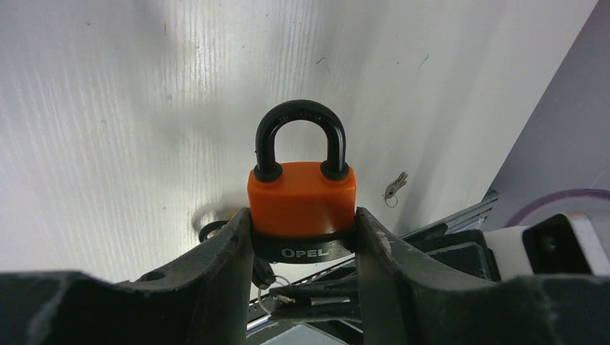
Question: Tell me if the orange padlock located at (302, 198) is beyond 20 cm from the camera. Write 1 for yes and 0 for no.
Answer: 0

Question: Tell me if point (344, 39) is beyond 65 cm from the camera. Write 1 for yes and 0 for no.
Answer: 0

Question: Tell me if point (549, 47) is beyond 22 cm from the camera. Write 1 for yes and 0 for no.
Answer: 1

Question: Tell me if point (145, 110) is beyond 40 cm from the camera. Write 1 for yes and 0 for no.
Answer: 0

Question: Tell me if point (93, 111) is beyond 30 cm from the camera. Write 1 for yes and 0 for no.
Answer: 0

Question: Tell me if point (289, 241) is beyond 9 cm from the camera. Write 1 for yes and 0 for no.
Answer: 1

